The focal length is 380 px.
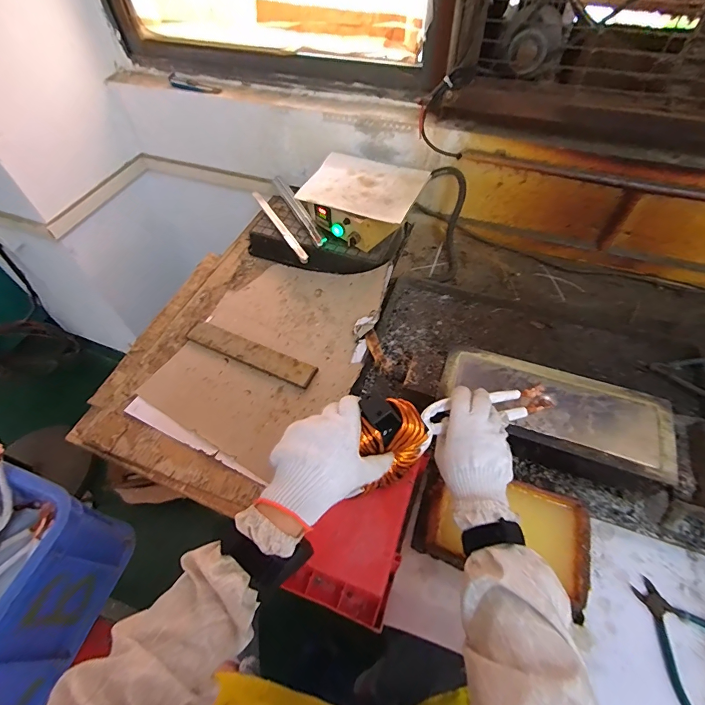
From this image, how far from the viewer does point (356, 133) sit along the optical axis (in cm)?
92.3

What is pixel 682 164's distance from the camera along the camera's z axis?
72.8 cm

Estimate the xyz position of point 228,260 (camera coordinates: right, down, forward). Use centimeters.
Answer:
(-32.1, -23.7, 99.3)

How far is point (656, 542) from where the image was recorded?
0.57m

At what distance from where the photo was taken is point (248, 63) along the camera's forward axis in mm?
976

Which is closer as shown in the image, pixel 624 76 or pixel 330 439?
pixel 330 439

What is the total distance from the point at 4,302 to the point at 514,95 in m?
1.79

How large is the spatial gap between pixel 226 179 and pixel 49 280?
80.6 centimetres

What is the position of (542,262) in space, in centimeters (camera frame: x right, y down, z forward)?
(46.5, -22.1, 94.3)

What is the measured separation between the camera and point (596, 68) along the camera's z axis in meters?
0.69

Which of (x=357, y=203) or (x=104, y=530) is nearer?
(x=104, y=530)

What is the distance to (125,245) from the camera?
153.0 centimetres

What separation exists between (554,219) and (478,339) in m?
0.37

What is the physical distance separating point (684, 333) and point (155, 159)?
5.020 ft

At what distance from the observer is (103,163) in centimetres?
118.7

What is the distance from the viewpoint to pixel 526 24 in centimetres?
71.6

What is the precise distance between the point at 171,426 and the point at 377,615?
0.50 m

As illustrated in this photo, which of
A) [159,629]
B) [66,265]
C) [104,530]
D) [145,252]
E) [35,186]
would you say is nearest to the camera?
[159,629]

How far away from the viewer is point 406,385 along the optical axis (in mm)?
654

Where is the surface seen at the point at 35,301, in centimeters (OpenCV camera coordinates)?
(-123.3, -19.8, 148.8)

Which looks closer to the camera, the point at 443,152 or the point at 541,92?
the point at 541,92

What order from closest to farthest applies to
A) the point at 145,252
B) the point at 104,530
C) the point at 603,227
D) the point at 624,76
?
the point at 104,530 < the point at 624,76 < the point at 603,227 < the point at 145,252

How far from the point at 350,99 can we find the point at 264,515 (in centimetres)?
97.2
